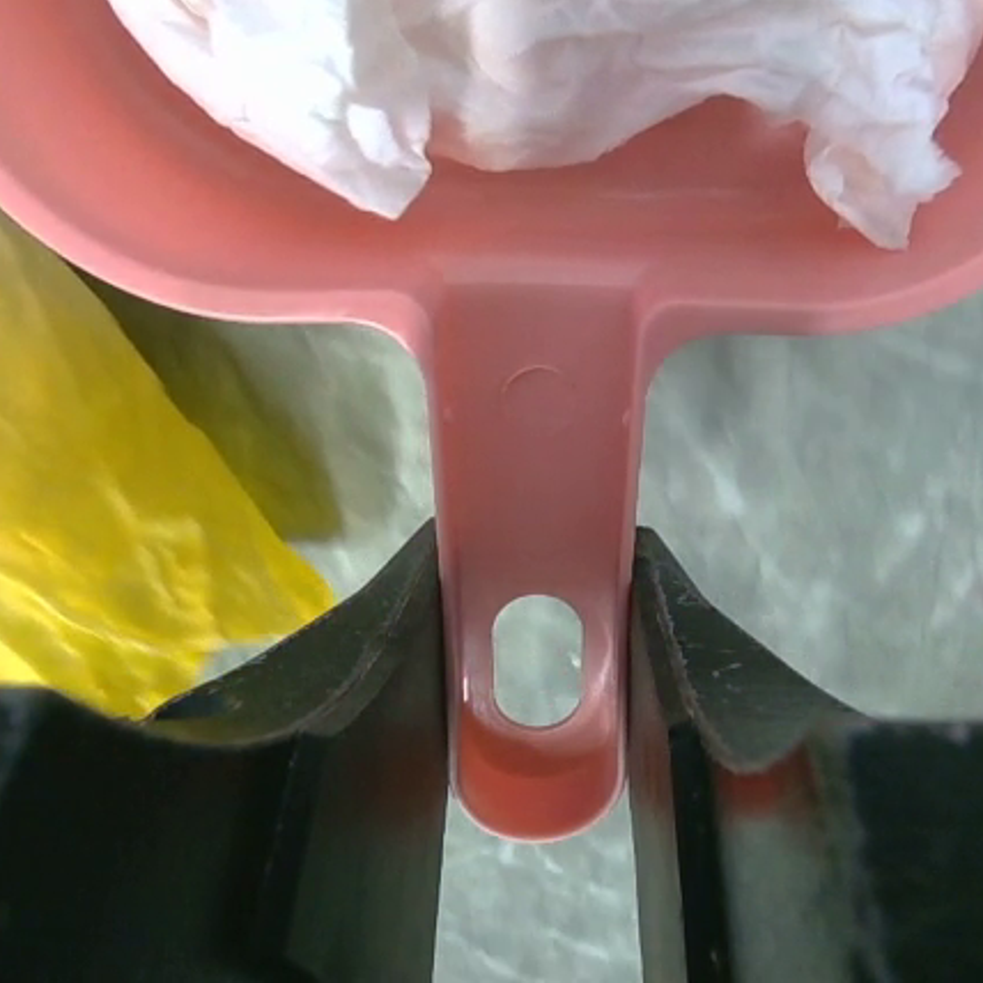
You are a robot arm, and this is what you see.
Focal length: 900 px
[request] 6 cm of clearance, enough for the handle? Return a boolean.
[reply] True
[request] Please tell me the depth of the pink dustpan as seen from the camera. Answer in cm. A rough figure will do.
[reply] I'd estimate 11 cm.
